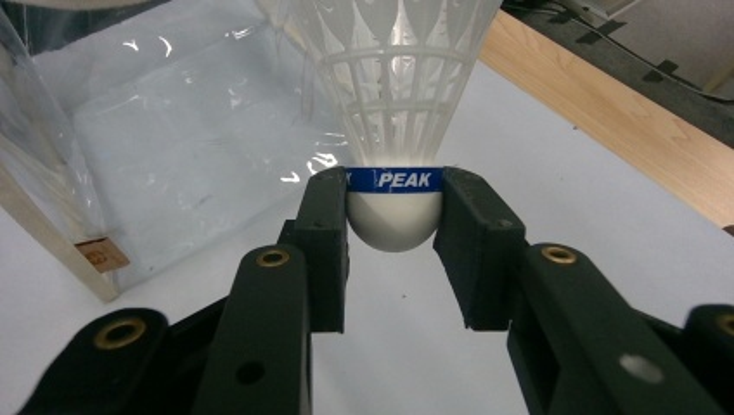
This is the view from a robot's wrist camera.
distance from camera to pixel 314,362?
0.234 metres

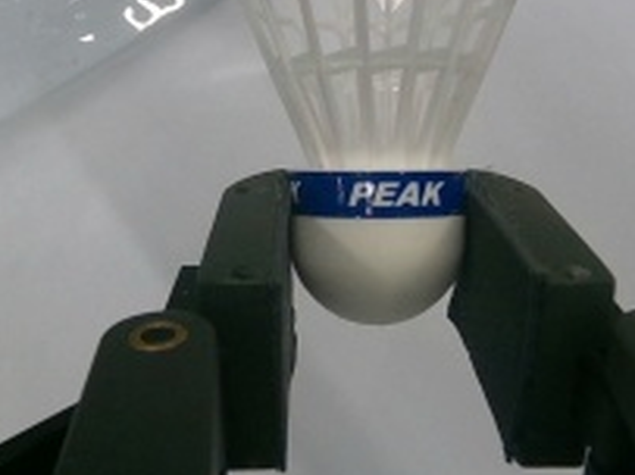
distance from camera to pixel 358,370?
0.203 metres

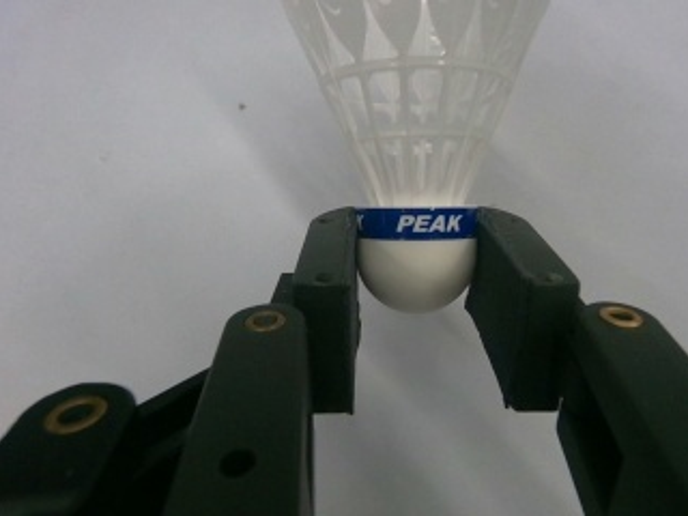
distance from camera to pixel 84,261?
0.153 metres

